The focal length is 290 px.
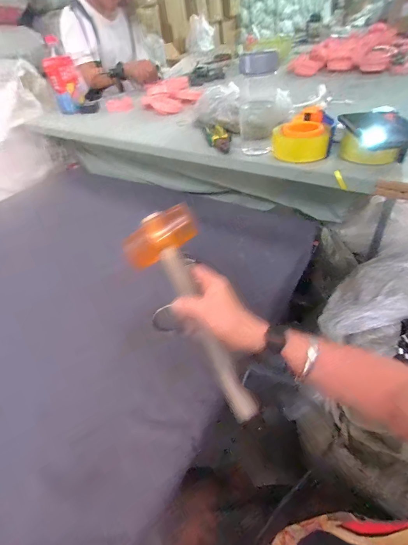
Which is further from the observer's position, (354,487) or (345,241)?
(345,241)

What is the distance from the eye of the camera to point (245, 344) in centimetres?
36.6

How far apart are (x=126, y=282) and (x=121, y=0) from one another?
4.557ft

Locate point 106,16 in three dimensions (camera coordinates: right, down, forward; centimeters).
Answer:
(-42.8, -112.6, 126.9)

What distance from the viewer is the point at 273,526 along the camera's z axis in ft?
1.32

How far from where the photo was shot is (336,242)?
814 mm

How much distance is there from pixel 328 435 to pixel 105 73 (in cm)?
153.7

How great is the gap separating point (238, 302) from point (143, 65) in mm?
1231

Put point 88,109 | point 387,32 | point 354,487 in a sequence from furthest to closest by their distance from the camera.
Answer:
point 387,32, point 88,109, point 354,487

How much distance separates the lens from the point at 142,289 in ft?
2.10

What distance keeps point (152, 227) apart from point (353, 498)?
483 millimetres

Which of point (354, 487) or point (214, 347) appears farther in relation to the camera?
point (354, 487)

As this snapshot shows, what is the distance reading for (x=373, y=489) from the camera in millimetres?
410

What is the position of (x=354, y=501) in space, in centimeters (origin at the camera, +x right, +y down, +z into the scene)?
(21.5, 32.6, 41.2)

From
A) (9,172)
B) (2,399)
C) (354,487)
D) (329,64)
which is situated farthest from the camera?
(329,64)

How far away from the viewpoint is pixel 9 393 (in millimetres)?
503

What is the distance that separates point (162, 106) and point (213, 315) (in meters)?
0.79

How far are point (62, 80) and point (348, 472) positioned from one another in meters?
1.25

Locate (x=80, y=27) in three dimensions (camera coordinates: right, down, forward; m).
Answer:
(-0.507, -1.006, 1.183)

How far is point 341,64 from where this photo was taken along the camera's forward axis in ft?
3.90

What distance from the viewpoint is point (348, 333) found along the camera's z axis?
0.46m

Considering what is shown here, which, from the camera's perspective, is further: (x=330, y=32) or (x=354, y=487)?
(x=330, y=32)

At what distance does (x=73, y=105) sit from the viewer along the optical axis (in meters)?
0.99
